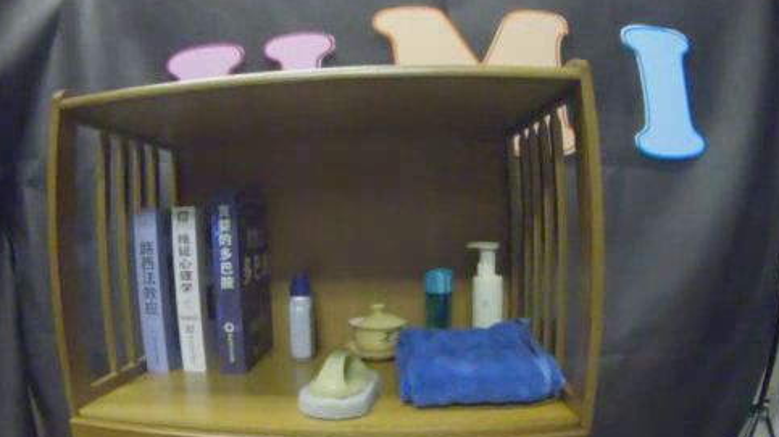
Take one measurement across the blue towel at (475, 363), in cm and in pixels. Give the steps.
Real span ≈ 16.9 cm
Endpoints: (399, 367), (554, 360)
Apparent span = √((554 − 399)² + (367 − 360)²) = 155 px
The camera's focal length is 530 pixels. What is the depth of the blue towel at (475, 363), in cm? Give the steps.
Distance from the camera = focal length × real span / apparent span = 530 × 16.9 / 155 = 57.8 cm
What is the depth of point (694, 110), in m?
0.84
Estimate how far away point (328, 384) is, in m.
0.53
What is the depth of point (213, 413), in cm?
53.4
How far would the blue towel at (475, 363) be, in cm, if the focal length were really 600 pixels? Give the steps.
Distance from the camera = focal length × real span / apparent span = 600 × 16.9 / 155 = 65.4 cm
